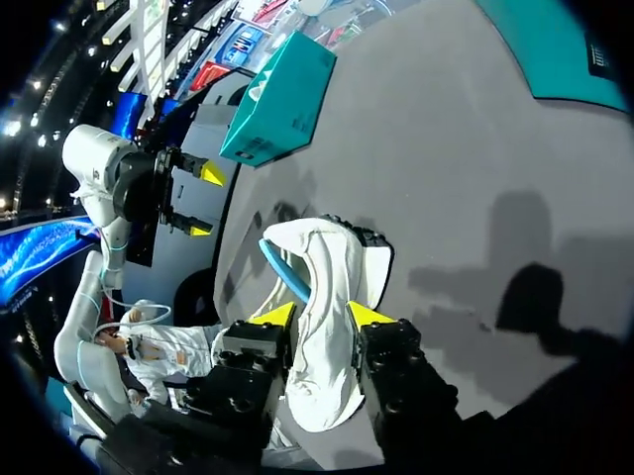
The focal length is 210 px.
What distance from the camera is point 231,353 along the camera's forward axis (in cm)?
7.0

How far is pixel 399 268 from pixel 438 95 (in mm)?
222

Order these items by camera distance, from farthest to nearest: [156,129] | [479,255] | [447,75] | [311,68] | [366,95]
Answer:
[156,129], [311,68], [366,95], [447,75], [479,255]

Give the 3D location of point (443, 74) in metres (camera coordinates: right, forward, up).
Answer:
(0.163, 0.189, 0.207)

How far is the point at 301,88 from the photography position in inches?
15.17

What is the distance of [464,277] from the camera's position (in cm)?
15.3

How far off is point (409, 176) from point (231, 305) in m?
0.667

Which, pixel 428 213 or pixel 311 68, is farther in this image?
pixel 311 68

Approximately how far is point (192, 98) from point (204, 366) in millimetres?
2823

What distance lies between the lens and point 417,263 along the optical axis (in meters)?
0.194

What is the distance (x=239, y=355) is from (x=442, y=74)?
0.347 metres

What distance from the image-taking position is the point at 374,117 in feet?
0.925

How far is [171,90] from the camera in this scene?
3.451 metres

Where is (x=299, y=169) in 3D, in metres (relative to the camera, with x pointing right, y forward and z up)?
(-0.046, 0.432, 0.125)

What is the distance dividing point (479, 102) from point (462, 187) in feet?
0.358

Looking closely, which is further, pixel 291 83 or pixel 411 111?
pixel 291 83

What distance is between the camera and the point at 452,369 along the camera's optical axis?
0.438 feet

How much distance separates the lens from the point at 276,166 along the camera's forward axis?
0.540 m

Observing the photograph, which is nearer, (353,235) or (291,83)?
(353,235)

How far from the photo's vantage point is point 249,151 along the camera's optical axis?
0.538 metres

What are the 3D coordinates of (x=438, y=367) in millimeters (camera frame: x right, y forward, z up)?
(112, 145, -133)

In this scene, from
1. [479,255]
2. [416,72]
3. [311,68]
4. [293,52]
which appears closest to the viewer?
[479,255]

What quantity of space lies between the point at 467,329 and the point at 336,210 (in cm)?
23.6
